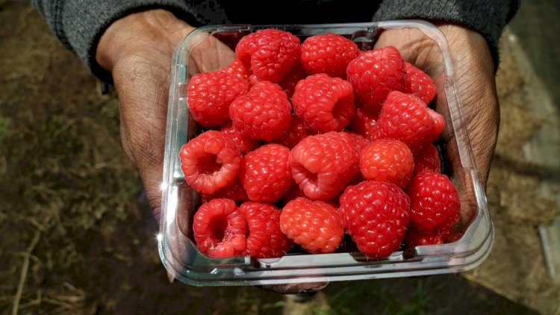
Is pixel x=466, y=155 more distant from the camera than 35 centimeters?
nope

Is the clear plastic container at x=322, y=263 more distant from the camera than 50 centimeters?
nope

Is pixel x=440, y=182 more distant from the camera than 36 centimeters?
nope

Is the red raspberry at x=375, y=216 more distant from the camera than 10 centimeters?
yep

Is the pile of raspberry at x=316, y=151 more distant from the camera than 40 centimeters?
nope

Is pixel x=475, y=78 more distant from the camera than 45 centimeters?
nope

